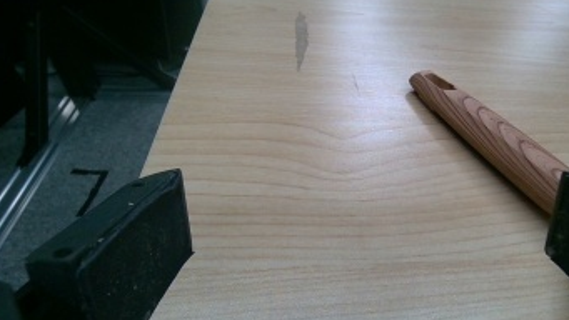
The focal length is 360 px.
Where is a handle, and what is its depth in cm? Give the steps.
Pixel: (521, 159)
Endpoints: (478, 149), (502, 119)
Size in the image = sqrt((502 - 478)^2 + (149 - 119)^2) = 38 px
Actual size ≈ 1.8 cm
Depth = focal length * actual size / size in the image = 360 * 1.8 / 38 = 17.1 cm
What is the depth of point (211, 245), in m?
0.136
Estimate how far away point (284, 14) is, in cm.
28.5
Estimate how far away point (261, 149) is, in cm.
17.4
